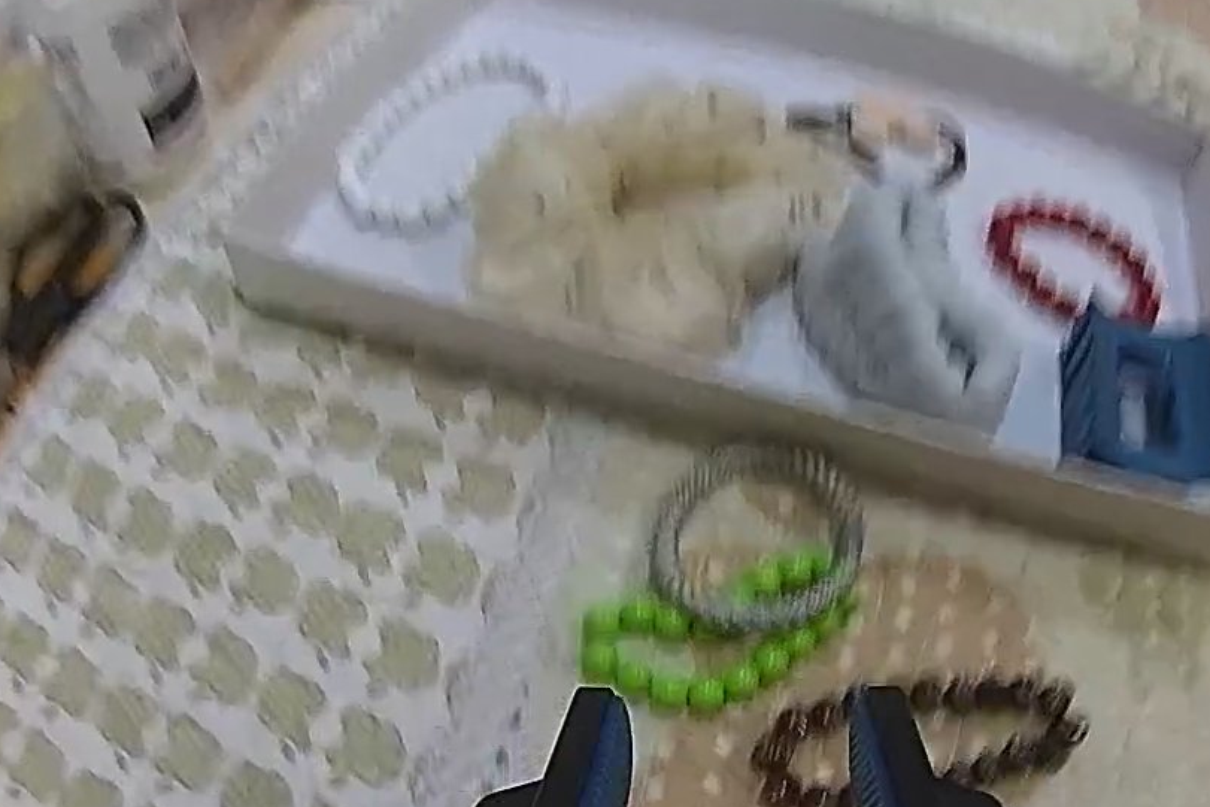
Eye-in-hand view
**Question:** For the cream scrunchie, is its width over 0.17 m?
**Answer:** No.

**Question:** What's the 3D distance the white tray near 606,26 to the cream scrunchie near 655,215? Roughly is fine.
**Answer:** My estimate is 0.16 m.

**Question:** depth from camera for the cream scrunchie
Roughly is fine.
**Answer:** It's roughly 0.27 m from the lens.

